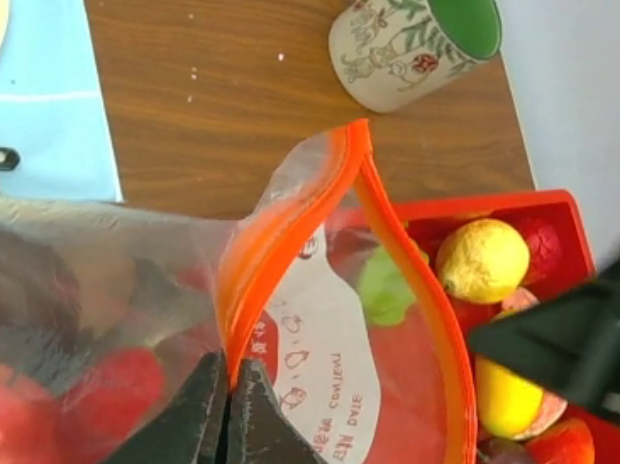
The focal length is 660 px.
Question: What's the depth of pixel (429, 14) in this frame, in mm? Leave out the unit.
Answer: 517

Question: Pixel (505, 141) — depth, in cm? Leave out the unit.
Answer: 75.4

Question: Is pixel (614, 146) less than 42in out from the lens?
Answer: yes

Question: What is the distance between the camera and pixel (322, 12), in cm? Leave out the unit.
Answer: 60.5

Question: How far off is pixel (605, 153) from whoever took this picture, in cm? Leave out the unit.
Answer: 77.5

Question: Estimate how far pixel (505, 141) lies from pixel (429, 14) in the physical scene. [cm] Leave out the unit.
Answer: 27.7

